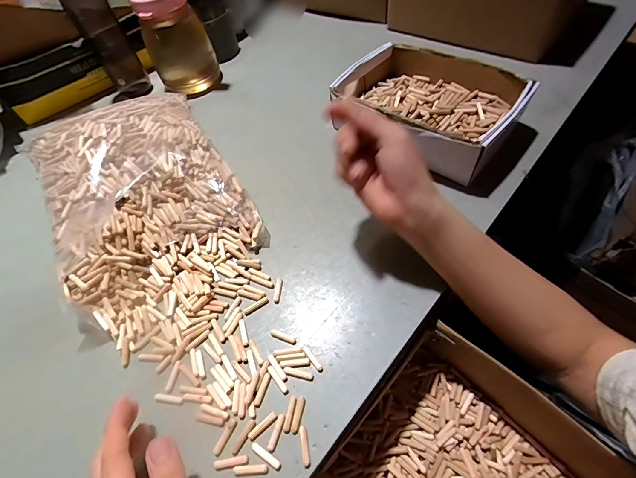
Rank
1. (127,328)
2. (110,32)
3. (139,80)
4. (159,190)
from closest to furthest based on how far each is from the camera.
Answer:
(127,328)
(159,190)
(110,32)
(139,80)

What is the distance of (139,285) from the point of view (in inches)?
15.10

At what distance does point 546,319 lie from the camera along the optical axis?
0.320 m

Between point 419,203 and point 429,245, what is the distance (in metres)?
0.046

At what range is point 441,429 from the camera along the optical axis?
382 millimetres

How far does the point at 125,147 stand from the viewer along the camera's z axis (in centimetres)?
43.0

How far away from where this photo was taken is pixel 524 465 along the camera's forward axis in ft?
1.195

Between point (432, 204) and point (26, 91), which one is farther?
point (26, 91)

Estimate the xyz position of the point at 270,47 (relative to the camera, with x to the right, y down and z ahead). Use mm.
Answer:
(-105, -427, 719)

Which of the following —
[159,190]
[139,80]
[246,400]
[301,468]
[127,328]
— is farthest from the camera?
[139,80]

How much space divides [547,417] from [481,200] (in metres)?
0.249

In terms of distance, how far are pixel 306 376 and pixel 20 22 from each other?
0.747m

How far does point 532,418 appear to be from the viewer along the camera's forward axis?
0.354 meters

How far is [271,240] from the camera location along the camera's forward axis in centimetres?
41.9

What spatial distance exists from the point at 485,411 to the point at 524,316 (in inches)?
5.86

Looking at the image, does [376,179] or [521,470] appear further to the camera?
[521,470]

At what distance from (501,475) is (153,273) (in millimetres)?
465

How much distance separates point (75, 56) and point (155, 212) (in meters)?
0.455

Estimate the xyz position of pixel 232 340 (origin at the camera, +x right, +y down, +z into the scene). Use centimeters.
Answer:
(-9.2, 10.8, 34.4)

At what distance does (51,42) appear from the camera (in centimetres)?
58.9

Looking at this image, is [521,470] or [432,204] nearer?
[432,204]

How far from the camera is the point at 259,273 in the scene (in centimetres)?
38.6

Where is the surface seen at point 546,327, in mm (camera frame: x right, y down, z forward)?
(227, 88, 319)
